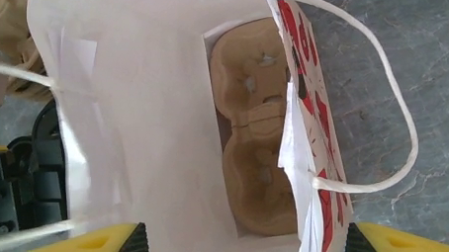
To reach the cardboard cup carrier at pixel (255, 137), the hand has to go right.
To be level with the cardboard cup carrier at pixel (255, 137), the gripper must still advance 10.6 inches.
